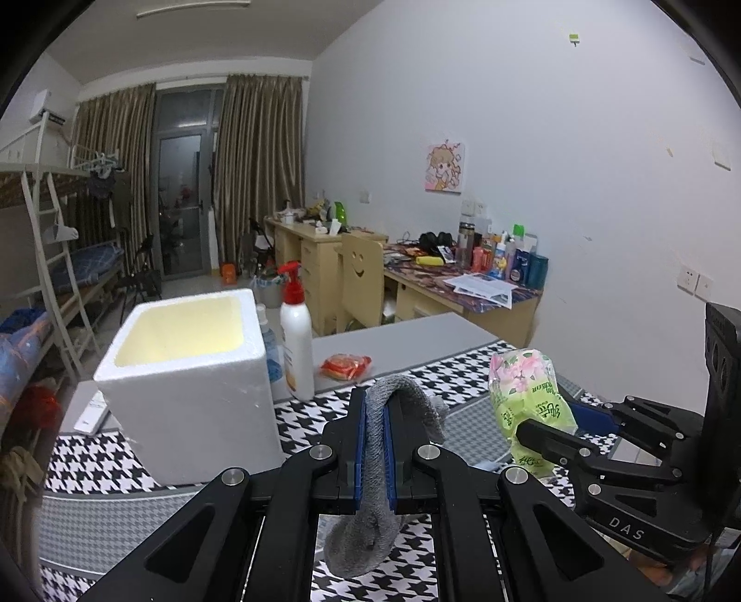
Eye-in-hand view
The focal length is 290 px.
Prompt: Is the claim 'the white pump bottle seen at (297, 343) is nearer the camera than the grey sock seen at (370, 519)' false? Format: JSON
Response: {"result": "yes"}

Prompt: Would pulling the open white foam box seen at (194, 384) to the right bring it closer to the centre of the photo? Format: JSON
Response: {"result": "yes"}

Prompt: First claim: the white pump bottle seen at (297, 343) is nearer the camera than the grey sock seen at (370, 519). Second claim: the grey sock seen at (370, 519) is nearer the camera than the white pump bottle seen at (297, 343). Which is false, the first claim or the second claim? Format: JSON
Response: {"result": "the first claim"}

Prompt: If this image loads line by line from the bottom up, which of the white pump bottle seen at (297, 343) or the grey sock seen at (370, 519) appears on screen first? Format: JSON
Response: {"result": "the grey sock"}

Prompt: To push the open white foam box seen at (194, 384) off the nearer of the photo's left and right edges, which side of it do I poke, left or right? Format: JSON
Response: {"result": "right"}

